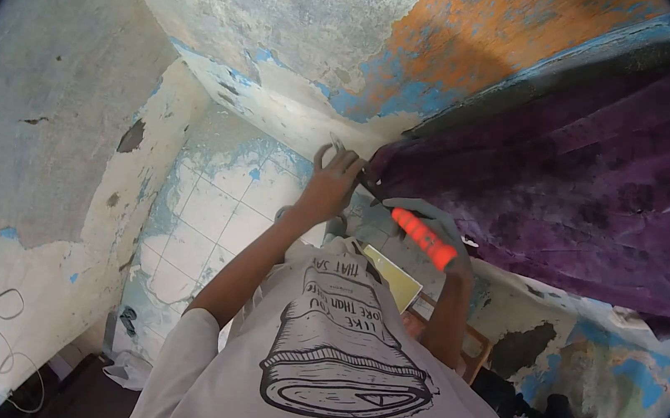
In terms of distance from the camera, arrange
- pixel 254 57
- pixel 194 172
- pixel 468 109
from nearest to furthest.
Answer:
1. pixel 468 109
2. pixel 254 57
3. pixel 194 172

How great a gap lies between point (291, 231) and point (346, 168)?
14.2 cm

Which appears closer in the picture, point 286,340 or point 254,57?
point 286,340

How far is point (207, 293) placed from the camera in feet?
1.160

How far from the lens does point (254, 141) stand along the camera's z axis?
4.673 feet

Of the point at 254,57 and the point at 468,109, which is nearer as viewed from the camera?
the point at 468,109

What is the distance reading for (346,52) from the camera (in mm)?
373

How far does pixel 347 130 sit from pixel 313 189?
0.354 meters

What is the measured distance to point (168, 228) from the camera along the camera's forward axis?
134.8 cm

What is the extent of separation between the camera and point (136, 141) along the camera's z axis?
852mm

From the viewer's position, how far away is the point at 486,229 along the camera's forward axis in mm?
652

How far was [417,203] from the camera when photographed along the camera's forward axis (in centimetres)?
33.6

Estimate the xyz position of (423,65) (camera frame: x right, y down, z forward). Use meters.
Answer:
(0.124, -0.202, 0.303)

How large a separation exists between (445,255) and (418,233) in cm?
4.9

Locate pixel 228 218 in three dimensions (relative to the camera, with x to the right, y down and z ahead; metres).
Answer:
(-0.629, 0.056, 1.425)

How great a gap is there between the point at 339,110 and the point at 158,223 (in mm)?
1360

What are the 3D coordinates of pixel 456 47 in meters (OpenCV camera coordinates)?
(0.145, -0.194, 0.236)

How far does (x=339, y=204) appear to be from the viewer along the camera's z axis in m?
0.431

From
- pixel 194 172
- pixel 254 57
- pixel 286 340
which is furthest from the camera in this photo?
pixel 194 172

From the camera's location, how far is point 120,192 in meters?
0.916

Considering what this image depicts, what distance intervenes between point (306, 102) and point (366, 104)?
234 millimetres

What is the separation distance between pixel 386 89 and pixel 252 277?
398 millimetres

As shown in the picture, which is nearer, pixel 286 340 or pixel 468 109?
pixel 286 340
